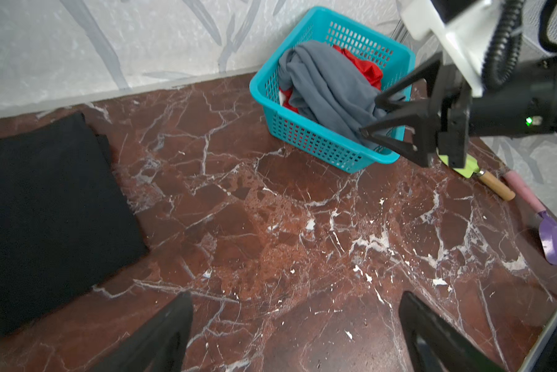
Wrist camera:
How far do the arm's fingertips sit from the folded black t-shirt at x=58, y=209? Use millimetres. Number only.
358
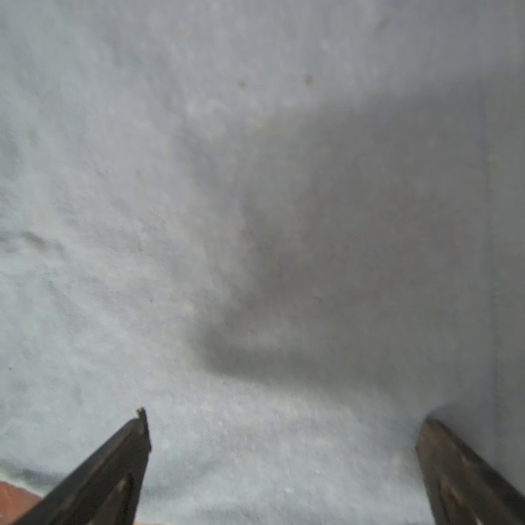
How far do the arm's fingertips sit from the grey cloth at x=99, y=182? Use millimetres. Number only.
104
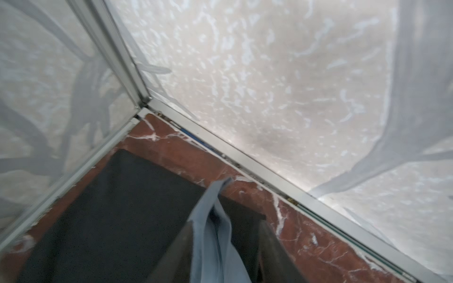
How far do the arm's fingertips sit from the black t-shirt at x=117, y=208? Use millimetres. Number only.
188
